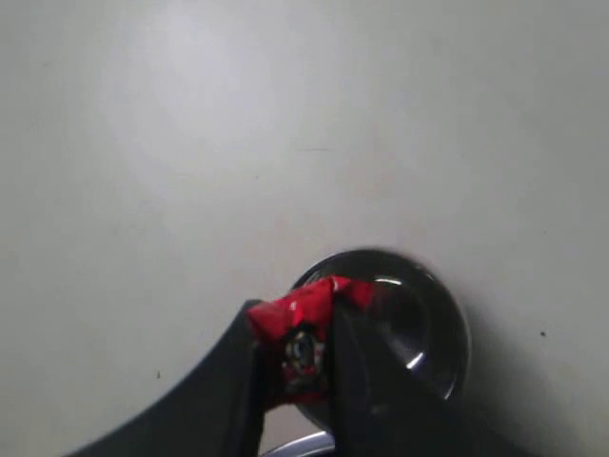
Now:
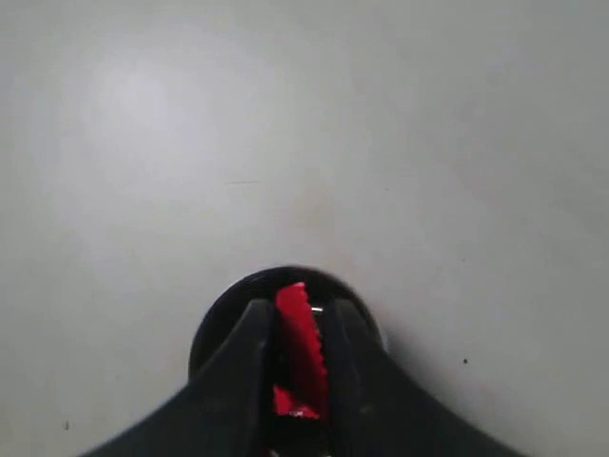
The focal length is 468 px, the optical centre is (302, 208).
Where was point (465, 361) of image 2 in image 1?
[543, 334]
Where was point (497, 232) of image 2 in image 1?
[583, 204]
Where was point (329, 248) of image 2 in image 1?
[401, 220]
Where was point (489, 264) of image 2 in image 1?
[573, 237]
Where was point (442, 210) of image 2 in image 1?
[523, 181]
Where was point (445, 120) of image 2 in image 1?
[528, 81]
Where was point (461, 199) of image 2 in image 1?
[545, 168]
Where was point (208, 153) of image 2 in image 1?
[275, 124]
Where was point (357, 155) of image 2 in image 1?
[430, 123]
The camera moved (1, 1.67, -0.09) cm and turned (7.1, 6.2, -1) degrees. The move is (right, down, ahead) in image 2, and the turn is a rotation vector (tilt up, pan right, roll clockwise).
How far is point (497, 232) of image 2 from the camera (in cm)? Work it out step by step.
In image 1: (583, 204)
Lens distortion: small
Without the rotation = (583, 204) rotated by (-7.1, -6.2, 1) degrees = (519, 265)
Shift in y = 265 − 232 = 33 px
Pixels from centre = 265 − 208 = 57 px
Depth = (focal length × move down − pixels from centre × move ahead) ÷ shift = (468 × 1.67 − 57 × (-0.09)) ÷ 33 = (781.56 − (-5.13)) ÷ 33 = 786.69 ÷ 33 = 23.8 cm
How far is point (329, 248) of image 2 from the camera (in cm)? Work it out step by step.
In image 1: (401, 220)
Lens distortion: small
Without the rotation = (401, 220) rotated by (-7.1, -6.2, 1) degrees = (349, 279)
Shift in y = 279 − 248 = 31 px
Pixels from centre = 279 − 208 = 71 px
Depth = (focal length × move down − pixels from centre × move ahead) ÷ shift = (468 × 1.67 − 71 × (-0.09)) ÷ 31 = (781.56 − (-6.39)) ÷ 31 = 787.95 ÷ 31 = 25.4 cm
